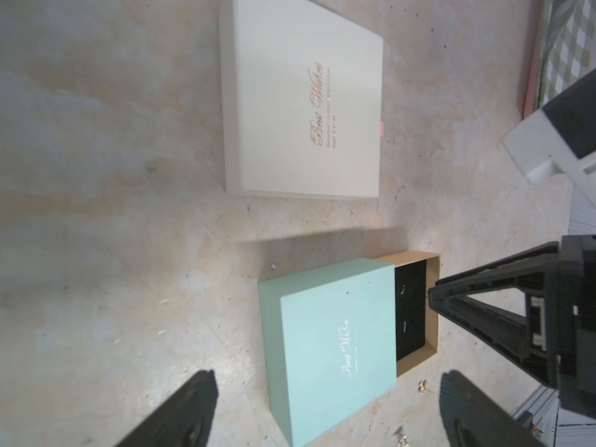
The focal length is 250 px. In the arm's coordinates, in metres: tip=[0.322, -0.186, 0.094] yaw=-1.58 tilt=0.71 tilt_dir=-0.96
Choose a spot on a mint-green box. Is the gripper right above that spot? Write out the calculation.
Mint-green box: at (328, 308)
Going straight down, the gripper lands at: (248, 312)
Error right in the picture ≈ 0.037 m
Error up in the picture ≈ 0.005 m
Picture right, in the arm's axes = (cos(yaw), sin(yaw)) = (cos(-1.58), sin(-1.58)) = (-0.009, -1.000)
Picture up, in the arm's axes = (-sin(yaw), cos(yaw)) = (1.000, -0.009)
Move = error right × picture right + error up × picture up = 0.037 × (-0.009, -1.000) + 0.005 × (1.000, -0.009) = (0.005, -0.037) m
Target = tip + move = (0.322, -0.186) + (0.005, -0.037) = (0.327, -0.223) m
Length of the move = √(0.005² + (-0.037)²) = 0.037 m
Lined up (within 0.02 m)? 0.037 ≥ 0.02, so no
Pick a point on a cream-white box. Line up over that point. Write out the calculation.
Cream-white box: at (301, 61)
Going straight down, the gripper lands at: (248, 312)
Error right in the picture ≈ 0.019 m
Error up in the picture ≈ 0.133 m
Picture right, in the arm's axes = (cos(yaw), sin(yaw)) = (cos(-1.58), sin(-1.58)) = (-0.009, -1.000)
Picture up, in the arm's axes = (-sin(yaw), cos(yaw)) = (1.000, -0.009)
Move = error right × picture right + error up × picture up = 0.019 × (-0.009, -1.000) + 0.133 × (1.000, -0.009) = (0.133, -0.020) m
Target = tip + move = (0.322, -0.186) + (0.133, -0.020) = (0.455, -0.206) m
Length of the move = √(0.133² + (-0.020)²) = 0.134 m
Lined up already (within 0.02 m)? 0.134 ≥ 0.02, so no
